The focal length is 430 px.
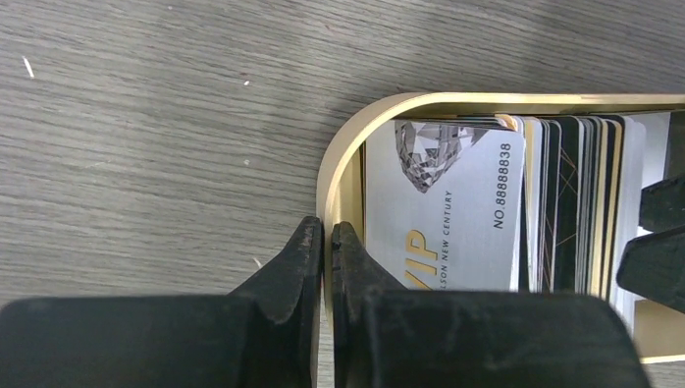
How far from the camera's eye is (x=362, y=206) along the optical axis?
0.153m

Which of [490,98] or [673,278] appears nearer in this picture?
[673,278]

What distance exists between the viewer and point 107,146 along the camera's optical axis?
0.154 metres

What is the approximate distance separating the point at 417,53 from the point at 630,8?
9.5 cm

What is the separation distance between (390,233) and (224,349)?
11.5cm

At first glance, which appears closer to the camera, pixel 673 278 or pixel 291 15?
pixel 673 278

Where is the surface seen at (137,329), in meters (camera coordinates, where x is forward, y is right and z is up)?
(0.032, -0.016, -0.010)

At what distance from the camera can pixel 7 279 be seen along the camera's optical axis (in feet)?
0.522

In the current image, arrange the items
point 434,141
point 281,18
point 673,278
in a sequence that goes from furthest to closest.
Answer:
1. point 281,18
2. point 434,141
3. point 673,278

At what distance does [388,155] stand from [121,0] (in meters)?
0.108

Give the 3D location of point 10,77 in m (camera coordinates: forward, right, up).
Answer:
(0.143, -0.116, 0.041)

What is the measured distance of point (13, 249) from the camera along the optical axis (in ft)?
0.514

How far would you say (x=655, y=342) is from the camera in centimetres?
16.6

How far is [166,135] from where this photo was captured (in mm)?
157

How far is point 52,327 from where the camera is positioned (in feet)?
0.105

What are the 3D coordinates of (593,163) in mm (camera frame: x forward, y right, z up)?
(134, 79, 10)

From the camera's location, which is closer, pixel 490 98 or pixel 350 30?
pixel 490 98

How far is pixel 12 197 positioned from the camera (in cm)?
15.2

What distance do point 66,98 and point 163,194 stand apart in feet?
0.157

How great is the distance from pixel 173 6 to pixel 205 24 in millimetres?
12

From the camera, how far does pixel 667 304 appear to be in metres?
0.105

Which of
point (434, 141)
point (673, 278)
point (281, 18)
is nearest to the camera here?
point (673, 278)

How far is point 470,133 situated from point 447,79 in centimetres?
5.2
